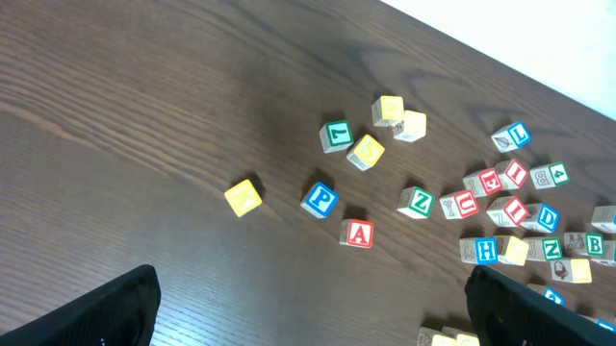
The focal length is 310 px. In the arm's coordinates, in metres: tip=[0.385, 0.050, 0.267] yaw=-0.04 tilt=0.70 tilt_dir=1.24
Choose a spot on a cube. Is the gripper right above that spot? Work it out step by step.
Cube: pixel (358, 234)
Going straight down, the gripper lands at: (252, 251)
Offset right in the picture ≈ 0.115 m
Offset up in the picture ≈ 0.022 m
Picture right, in the arm's axes = (cos(yaw), sin(yaw)) = (cos(-0.04), sin(-0.04)) = (0.999, -0.040)
Picture up, in the arm's axes = (-sin(yaw), cos(yaw)) = (0.040, 0.999)
Move = offset right * picture right + offset up * picture up = 0.115 * (0.999, -0.040) + 0.022 * (0.040, 0.999) = (0.116, 0.017) m
New position = tip + move = (0.385, 0.050) + (0.116, 0.017) = (0.501, 0.067) m
Length of the move = sqrt(0.116^2 + 0.017^2) = 0.117 m
Lined up (within 0.02 m)? 0.117 >= 0.02, so no
